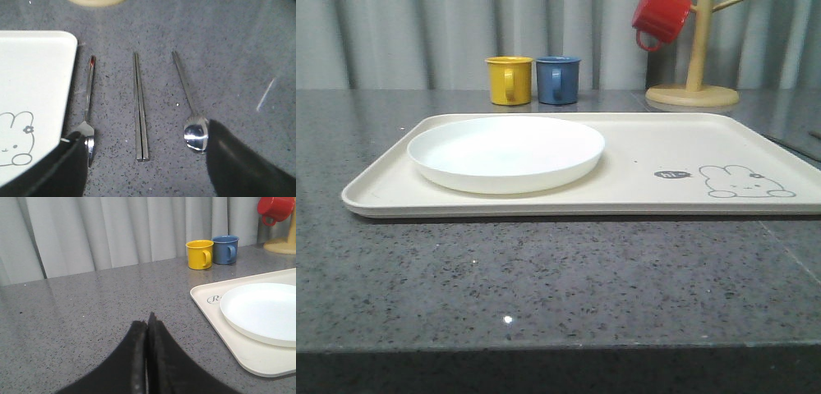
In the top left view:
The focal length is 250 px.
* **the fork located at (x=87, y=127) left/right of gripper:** left
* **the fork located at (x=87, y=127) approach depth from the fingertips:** 15.9 cm
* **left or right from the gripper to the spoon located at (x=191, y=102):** right
